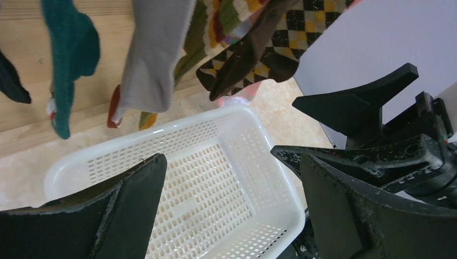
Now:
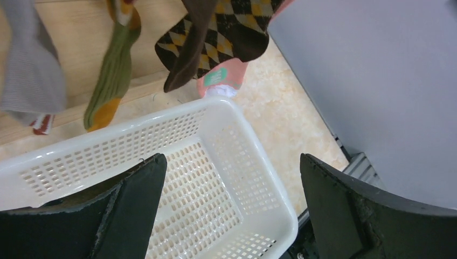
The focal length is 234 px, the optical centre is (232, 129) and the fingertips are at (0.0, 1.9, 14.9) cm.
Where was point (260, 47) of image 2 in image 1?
[290, 71]
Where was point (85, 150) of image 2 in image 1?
[129, 148]
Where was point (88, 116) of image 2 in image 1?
[141, 118]
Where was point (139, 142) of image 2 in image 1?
[169, 142]
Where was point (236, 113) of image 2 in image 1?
[254, 119]
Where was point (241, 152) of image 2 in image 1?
[256, 153]
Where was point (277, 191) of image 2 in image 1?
[288, 188]
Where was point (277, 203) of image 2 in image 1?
[287, 198]
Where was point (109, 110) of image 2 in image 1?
[156, 114]
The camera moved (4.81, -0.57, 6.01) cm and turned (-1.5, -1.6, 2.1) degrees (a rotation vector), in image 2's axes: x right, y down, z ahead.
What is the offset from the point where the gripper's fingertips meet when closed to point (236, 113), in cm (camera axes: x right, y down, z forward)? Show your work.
In image 1: (254, 119)
Lens distortion: small
Corrected for the turn = (254, 119) rotated by (1.5, 1.6, -2.1) degrees = (260, 112)
Shift in x = 260 − 236 = 24 px
Pixels from centre = 260 − 232 = 28 px
Depth = (focal length × move right − pixels from centre × move ahead) / shift = (234 × 4.81 − 28 × 6.01) / 24 = (1125.54 − 168.28) / 24 = 957.26 / 24 = 39.9 cm
Right of the camera = (x − centre x) × depth / focal length = (236 − 232) × 39.9 / 234 = 0.7 cm
Down from the camera = (y − centre y) × depth / focal length = (113 − 129) × 39.9 / 234 = -2.7 cm
From the fingertips = (right, down, depth) − fingertips = (0.7, -2.7, 39.9) − (0.0, 1.9, 14.9) = (0.7, -4.6, 25.0) cm
If I closed now, would that point be between the fingertips? no
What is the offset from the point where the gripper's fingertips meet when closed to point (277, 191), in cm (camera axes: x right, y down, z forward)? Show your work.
In image 1: (288, 188)
Lens distortion: small
Corrected for the turn = (288, 188) rotated by (1.5, 1.6, -2.1) degrees = (297, 180)
Shift in x = 297 − 277 = 20 px
Pixels from centre = 297 − 232 = 65 px
Depth = (focal length × move right − pixels from centre × move ahead) / shift = (234 × 4.81 − 65 × 6.01) / 20 = (1125.54 − 390.65) / 20 = 734.89 / 20 = 36.7 cm
Right of the camera = (x − centre x) × depth / focal length = (277 − 232) × 36.7 / 234 = 7.1 cm
Down from the camera = (y − centre y) × depth / focal length = (191 − 129) × 36.7 / 234 = 9.7 cm
From the fingertips = (right, down, depth) − fingertips = (7.1, 9.7, 36.7) − (0.0, 1.9, 14.9) = (7.1, 7.8, 21.8) cm
If I closed now, would that point be between the fingertips? no
